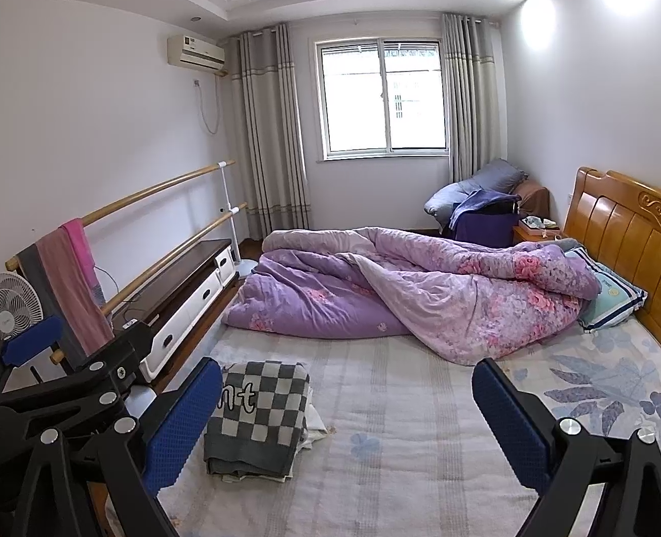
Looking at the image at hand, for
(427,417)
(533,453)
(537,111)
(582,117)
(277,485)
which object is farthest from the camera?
(537,111)

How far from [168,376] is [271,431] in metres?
1.365

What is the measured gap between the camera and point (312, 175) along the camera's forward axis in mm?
3425

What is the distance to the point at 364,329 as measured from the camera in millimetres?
1194

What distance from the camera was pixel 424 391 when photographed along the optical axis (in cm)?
91.3

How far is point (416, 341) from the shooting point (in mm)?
1149

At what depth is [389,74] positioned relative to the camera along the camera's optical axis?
9.665 ft

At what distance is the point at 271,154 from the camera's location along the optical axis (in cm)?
328.6

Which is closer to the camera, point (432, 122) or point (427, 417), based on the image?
point (427, 417)

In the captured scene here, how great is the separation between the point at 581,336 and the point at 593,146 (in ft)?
4.495

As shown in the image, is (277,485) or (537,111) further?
(537,111)

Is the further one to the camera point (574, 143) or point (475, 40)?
point (475, 40)

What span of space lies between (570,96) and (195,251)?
131.48 inches

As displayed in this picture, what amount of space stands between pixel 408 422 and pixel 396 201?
9.463 feet

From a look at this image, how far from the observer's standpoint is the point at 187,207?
2657 mm

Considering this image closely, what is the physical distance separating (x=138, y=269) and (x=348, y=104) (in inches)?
107.74

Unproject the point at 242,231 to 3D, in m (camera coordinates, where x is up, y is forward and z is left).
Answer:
(0.435, 3.574, 1.045)

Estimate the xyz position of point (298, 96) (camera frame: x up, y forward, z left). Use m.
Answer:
(1.922, 3.094, 0.373)

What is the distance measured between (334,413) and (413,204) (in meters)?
2.883

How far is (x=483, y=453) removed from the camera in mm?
647

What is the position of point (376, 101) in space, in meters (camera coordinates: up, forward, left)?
(1.875, 3.109, -0.493)

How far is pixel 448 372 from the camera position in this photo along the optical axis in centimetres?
97.5

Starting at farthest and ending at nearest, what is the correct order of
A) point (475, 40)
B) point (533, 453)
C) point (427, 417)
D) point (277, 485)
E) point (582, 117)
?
1. point (475, 40)
2. point (582, 117)
3. point (427, 417)
4. point (277, 485)
5. point (533, 453)
